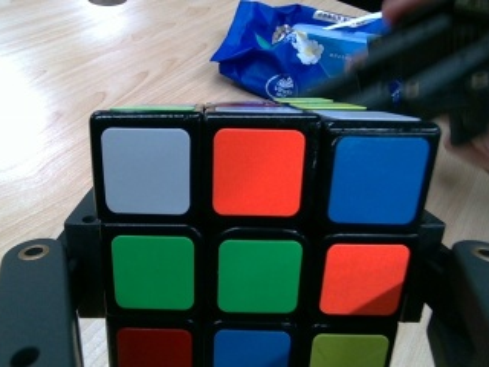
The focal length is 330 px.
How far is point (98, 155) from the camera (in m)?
0.07
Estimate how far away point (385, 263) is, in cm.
6.9
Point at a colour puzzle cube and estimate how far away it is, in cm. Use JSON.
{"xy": [262, 194], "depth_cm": 6.8}
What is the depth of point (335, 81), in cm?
17.8
